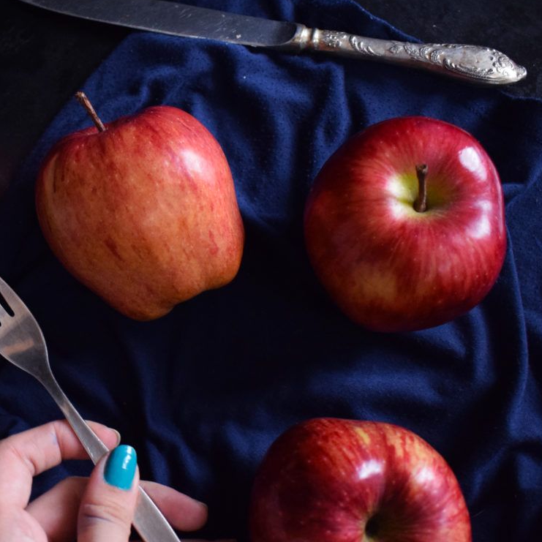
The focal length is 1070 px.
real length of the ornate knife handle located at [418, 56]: 8.6 cm
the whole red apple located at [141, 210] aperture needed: 7.3 cm
